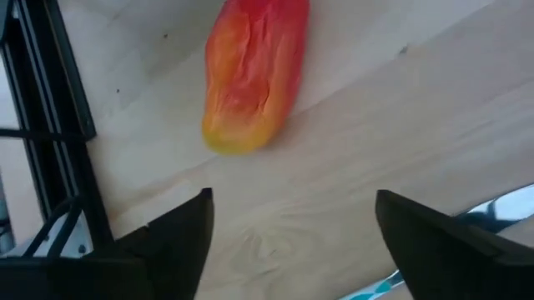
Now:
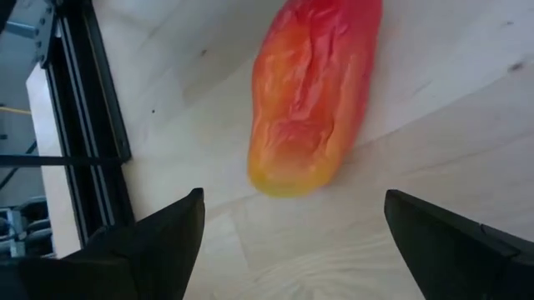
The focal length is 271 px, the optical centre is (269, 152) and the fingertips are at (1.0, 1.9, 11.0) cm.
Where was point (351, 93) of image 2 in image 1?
[284, 65]
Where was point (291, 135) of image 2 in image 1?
[235, 100]
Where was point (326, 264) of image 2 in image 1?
[275, 214]
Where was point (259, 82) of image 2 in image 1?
[210, 58]
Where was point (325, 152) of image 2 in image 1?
[263, 112]
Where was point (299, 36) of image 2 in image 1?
[241, 20]
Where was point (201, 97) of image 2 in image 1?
[163, 76]
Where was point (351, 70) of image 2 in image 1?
[283, 46]
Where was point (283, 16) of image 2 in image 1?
[228, 5]
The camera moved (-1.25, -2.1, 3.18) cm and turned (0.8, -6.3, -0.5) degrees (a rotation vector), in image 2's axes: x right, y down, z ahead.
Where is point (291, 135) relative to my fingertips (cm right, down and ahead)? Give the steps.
Same point in image 1: (235, 100)
Lens distortion: small
Corrected for the turn = (235, 100) rotated by (-0.8, 6.3, 0.5) degrees = (265, 104)
Disparity in y = 104 - 135 = -31 px
Pixels from centre = 104 - 152 = -48 px
Depth = (focal length * move down - pixels from centre * move ahead) / disparity = (271 * (-2.1) - (-48) * 3.18) / (-31) = (-569.1 - (-152.64)) / (-31) = -416.46 / (-31) = 13.4 cm
Right of the camera = (x - centre x) * depth / focal length = (291 - 269) * 13.4 / 271 = 1.1 cm
Down from the camera = (y - centre y) * depth / focal length = (135 - 152) * 13.4 / 271 = -0.8 cm
Offset = (right, down, depth) - fingertips = (1.1, -0.8, 13.4) - (1.0, 1.9, 11.0) = (0.1, -2.7, 2.4) cm
Is that point where the fingertips would close? no
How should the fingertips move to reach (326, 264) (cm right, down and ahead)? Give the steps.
Same point in image 1: (275, 214)
Lens distortion: small
Corrected for the turn = (275, 214) rotated by (-0.8, 6.3, 0.5) degrees = (305, 219)
Disparity in y = 219 - 264 = -45 px
Pixels from centre = 219 - 152 = 67 px
Depth = (focal length * move down - pixels from centre * move ahead) / disparity = (271 * (-2.1) - 67 * 3.18) / (-45) = (-569.1 - 213.06) / (-45) = -782.16 / (-45) = 17.4 cm
Right of the camera = (x - centre x) * depth / focal length = (326 - 269) * 17.4 / 271 = 3.7 cm
Down from the camera = (y - centre y) * depth / focal length = (264 - 152) * 17.4 / 271 = 7.2 cm
Offset = (right, down, depth) - fingertips = (3.7, 7.2, 17.4) - (1.0, 1.9, 11.0) = (2.7, 5.3, 6.4) cm
Is that point where the fingertips would close? no
